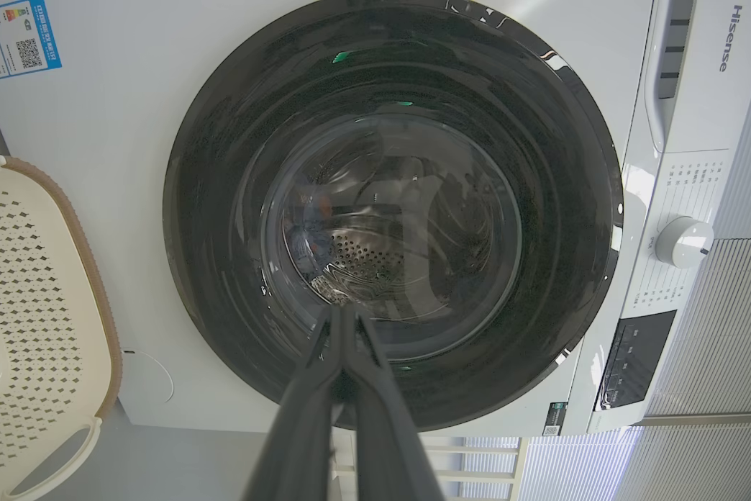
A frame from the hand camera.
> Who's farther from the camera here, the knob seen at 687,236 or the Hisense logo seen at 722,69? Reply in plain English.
Comparing the knob seen at 687,236 with the Hisense logo seen at 722,69, the object at greater depth is the knob.
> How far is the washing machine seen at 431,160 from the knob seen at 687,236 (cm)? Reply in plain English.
The real-world distance between the washing machine seen at 431,160 and the knob seen at 687,236 is approximately 26.6cm.
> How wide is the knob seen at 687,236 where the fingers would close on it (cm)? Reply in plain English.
To fit around the knob seen at 687,236, the fingers should spread 5.3cm.
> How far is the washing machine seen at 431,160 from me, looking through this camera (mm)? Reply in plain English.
Along the camera's viewing axis, the washing machine seen at 431,160 is 360mm out.
